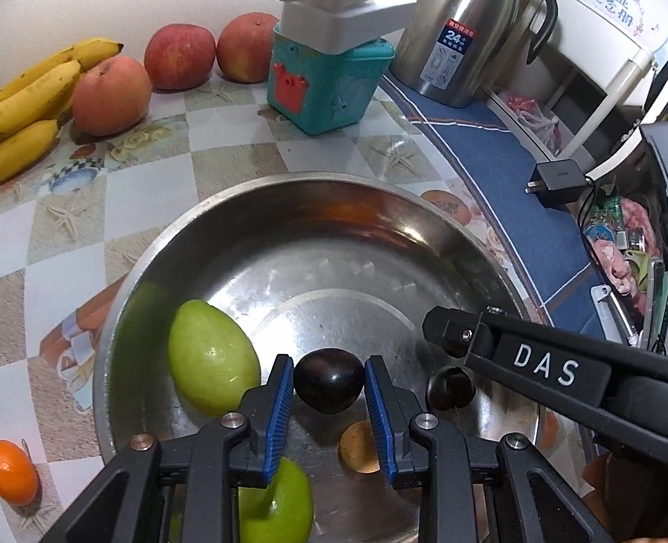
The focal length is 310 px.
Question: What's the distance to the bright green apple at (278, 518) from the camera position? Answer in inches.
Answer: About 3.4 inches.

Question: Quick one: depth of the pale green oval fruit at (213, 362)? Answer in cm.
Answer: About 11.0 centimeters.

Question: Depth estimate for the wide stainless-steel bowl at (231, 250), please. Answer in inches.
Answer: About 6.2 inches.

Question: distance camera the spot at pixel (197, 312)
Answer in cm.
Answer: About 12.2 centimeters.

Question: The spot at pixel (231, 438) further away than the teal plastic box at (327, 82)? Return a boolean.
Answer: False

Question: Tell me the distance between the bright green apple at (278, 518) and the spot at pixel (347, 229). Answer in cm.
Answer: About 15.8 centimeters.

